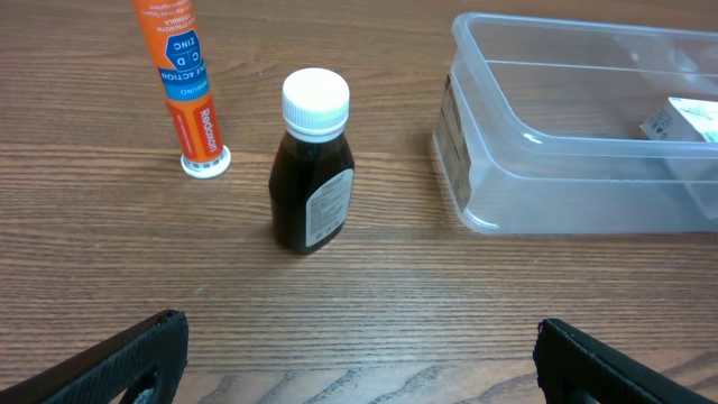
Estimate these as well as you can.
[request] Before grasping the white cap, should you move the gripper right?
[reply] no
[request] For the gripper to line up with the white carton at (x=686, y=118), what vertical move in the gripper's own frame is needed? Answer in a sentence.
[reply] To line the gripper up with the white carton in its own frame, it must move 0.5cm up.
[request] how far left right up down to get on the orange tube
Answer in a sentence.
[reply] In the wrist camera view, aligning the jaws with the orange tube takes a move of 9.7cm to the left and 4.6cm up.
[request] Gripper needs to go left or right to reach the white carton? Answer in a sentence.
[reply] To line up with the white carton, the gripper must shift right.
[request] Along the gripper's pointing direction, how far is the fingertip plane from the white cap? Answer in a sentence.
[reply] For the fingertips to be even with the white cap, the arm must advance 8.4cm.
[request] how far do the fingers have to go forward to get to the white carton
Answer in a sentence.
[reply] The approach-axis offset between the TCP and the white carton is 22.5cm.
